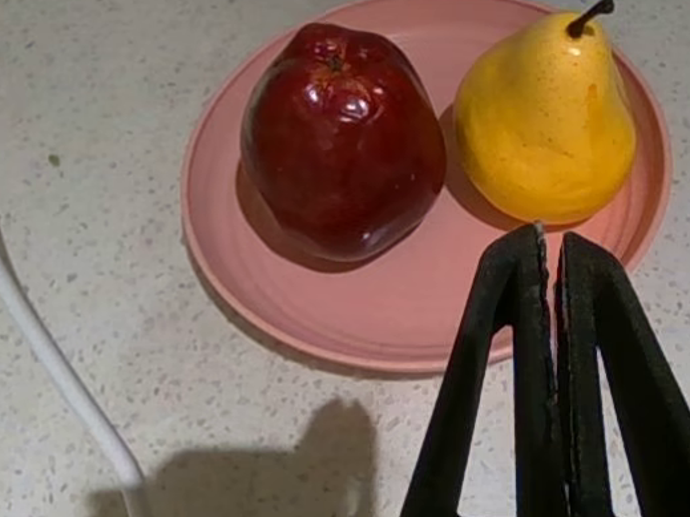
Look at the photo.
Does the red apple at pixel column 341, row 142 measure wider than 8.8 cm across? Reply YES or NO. NO
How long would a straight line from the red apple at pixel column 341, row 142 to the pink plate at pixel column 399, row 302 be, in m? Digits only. 0.072
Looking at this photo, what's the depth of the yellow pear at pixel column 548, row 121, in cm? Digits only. 29.5
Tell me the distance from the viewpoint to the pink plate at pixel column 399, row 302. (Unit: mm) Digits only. 328
